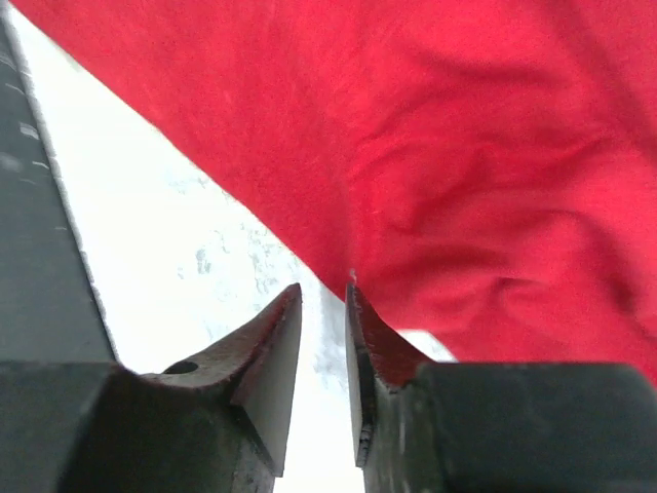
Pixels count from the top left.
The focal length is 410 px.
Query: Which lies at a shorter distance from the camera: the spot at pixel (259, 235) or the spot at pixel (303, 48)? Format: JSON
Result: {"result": "spot at pixel (303, 48)"}
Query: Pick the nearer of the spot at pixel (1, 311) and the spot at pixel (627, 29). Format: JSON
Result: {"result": "spot at pixel (627, 29)"}
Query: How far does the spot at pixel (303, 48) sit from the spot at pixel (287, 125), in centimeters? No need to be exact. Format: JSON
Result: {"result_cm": 3}
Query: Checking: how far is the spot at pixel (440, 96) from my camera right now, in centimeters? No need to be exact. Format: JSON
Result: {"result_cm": 14}
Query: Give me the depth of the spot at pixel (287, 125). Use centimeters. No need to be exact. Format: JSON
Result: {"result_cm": 15}
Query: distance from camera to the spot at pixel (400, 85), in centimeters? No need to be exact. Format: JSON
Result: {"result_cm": 14}
